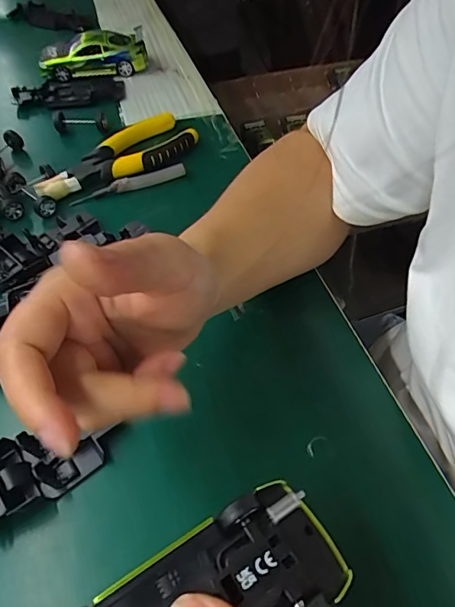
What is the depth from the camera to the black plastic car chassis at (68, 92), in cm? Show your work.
Edges: (12, 95), (125, 91)
Real span across the view ≈ 13.2 cm
Span in pixels = √((125 − 12)² + (95 − 91)²) = 113 px
Focal length ≈ 460 px
Distance from the camera = focal length × real span ÷ span in pixels = 460 × 13.2 ÷ 113 = 53.7 cm
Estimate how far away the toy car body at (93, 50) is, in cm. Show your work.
Edges: (38, 61), (147, 54)
Real span across the view ≈ 13.3 cm
Span in pixels = √((147 − 38)² + (61 − 54)²) = 109 px
Distance from the camera = focal length × real span ÷ span in pixels = 460 × 13.3 ÷ 109 = 56.1 cm
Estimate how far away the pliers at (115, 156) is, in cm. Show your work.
Edges: (46, 211), (191, 128)
Real span across the view ≈ 16.4 cm
Span in pixels = √((191 − 46)² + (211 − 128)²) = 167 px
Distance from the camera = focal length × real span ÷ span in pixels = 460 × 16.4 ÷ 167 = 45.2 cm
